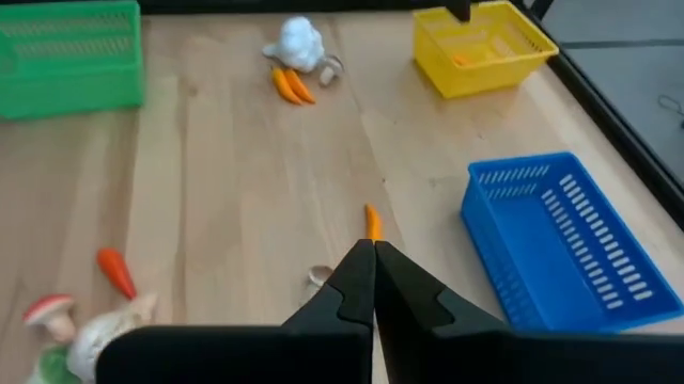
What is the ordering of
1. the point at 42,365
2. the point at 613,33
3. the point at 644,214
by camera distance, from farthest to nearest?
the point at 613,33, the point at 644,214, the point at 42,365

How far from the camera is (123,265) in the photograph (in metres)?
0.269

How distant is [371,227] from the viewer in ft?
1.015

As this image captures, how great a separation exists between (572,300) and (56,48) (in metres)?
0.585

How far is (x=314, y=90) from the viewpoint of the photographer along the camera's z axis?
41.3cm

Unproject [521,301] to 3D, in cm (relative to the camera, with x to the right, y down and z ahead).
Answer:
(13.4, 8.1, 25.9)

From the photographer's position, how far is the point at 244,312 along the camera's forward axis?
26.8 cm

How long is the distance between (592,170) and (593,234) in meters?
0.126

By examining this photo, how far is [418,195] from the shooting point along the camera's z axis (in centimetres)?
34.6

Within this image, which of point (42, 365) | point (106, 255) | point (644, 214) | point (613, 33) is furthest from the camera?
point (613, 33)

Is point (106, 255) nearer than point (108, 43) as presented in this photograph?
Yes

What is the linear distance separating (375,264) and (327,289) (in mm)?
19

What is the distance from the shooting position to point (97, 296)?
10.32 inches

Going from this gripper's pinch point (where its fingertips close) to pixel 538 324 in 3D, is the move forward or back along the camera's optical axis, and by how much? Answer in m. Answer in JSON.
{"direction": "forward", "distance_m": 0.135}

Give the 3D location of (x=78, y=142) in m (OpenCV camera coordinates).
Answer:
(-0.260, -0.050, 0.336)

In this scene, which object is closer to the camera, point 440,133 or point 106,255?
point 106,255

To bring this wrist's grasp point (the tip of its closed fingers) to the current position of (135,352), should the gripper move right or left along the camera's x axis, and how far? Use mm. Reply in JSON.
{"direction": "left", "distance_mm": 32}

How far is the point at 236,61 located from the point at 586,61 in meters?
2.364

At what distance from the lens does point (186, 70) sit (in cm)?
40.7

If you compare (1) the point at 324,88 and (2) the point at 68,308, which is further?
(1) the point at 324,88

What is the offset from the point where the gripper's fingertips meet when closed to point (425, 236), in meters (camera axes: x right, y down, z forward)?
(0.066, 0.021, 0.213)

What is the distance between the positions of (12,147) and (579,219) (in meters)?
0.534

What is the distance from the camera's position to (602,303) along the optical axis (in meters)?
0.297

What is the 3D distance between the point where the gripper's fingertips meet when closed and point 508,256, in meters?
0.196

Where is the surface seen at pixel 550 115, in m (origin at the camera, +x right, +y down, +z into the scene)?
(0.262, -0.099, 0.436)

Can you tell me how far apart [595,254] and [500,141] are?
6.14 inches

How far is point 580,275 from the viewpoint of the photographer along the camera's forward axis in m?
0.313
